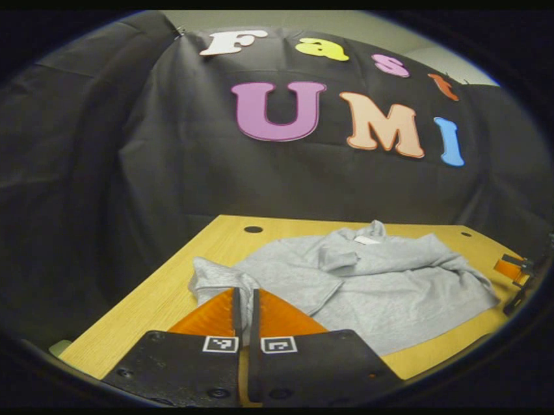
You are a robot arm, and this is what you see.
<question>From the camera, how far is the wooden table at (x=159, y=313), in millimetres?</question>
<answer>Around 241 mm.</answer>
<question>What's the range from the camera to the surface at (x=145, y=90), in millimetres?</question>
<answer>Around 541 mm.</answer>
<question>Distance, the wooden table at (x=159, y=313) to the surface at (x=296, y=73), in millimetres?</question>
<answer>Around 833 mm.</answer>
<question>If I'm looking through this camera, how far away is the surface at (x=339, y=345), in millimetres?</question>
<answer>Around 63 mm.</answer>
